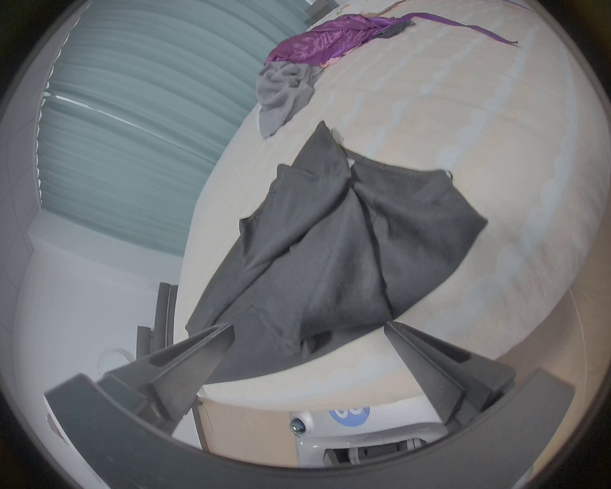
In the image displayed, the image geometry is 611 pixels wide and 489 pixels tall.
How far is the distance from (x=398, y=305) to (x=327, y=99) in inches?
12.86

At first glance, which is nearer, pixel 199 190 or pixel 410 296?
pixel 410 296

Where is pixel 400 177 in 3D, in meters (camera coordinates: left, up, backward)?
(-0.077, 0.055, -0.117)

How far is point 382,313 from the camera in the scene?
0.301 feet

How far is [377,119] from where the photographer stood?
0.485 ft

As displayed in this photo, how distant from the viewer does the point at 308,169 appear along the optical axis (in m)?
0.194

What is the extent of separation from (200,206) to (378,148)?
4.082 ft

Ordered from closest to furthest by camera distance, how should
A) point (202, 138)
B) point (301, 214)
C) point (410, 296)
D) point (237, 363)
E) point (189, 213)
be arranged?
point (410, 296)
point (301, 214)
point (237, 363)
point (202, 138)
point (189, 213)

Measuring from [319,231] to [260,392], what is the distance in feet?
0.687

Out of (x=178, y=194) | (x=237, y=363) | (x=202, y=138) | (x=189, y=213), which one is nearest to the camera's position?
(x=237, y=363)

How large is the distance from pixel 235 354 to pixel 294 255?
0.583 ft

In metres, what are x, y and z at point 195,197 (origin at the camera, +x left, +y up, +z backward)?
(1.212, 0.521, -1.576)

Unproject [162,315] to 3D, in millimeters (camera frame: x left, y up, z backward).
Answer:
(1843, -902, -1612)

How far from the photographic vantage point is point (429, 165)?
0.332 feet

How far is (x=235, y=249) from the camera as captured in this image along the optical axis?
28.1cm

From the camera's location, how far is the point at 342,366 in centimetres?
10.8

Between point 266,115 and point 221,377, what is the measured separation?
1.838ft

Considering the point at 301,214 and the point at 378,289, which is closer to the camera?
the point at 378,289

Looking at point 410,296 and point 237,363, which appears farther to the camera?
point 237,363

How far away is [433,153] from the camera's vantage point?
10.0cm

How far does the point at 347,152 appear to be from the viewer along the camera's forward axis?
16.8 cm

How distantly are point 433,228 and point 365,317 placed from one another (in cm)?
7.1

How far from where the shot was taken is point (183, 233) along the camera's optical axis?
184.5 centimetres
